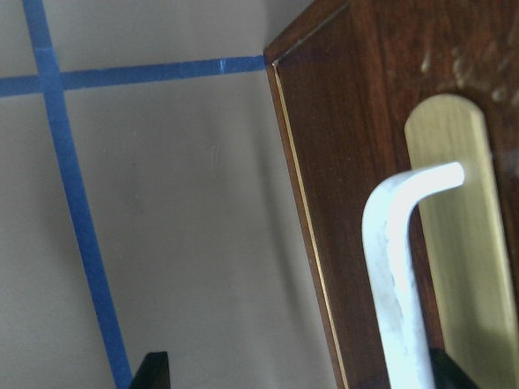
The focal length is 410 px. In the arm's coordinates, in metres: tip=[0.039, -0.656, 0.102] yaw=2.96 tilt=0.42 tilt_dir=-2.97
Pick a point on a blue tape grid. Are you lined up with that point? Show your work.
Blue tape grid: pixel (51, 83)
Going straight down, the gripper lands at: (215, 309)
Error right in the picture ≈ -0.091 m
Error up in the picture ≈ 0.133 m
Picture right, in the arm's axes = (cos(yaw), sin(yaw)) = (cos(2.96), sin(2.96)) = (-0.984, 0.181)
Picture up, in the arm's axes = (-sin(yaw), cos(yaw)) = (-0.181, -0.984)
Move = error right × picture right + error up × picture up = -0.091 × (-0.984, 0.181) + 0.133 × (-0.181, -0.984) = (0.065, -0.147) m
Goal = tip + move = (0.039, -0.656) + (0.065, -0.147) = (0.104, -0.803) m
Distance to move = √(0.065² + (-0.147)²) = 0.161 m
Lined up (within 0.02 m)? 0.161 ≥ 0.02, so no
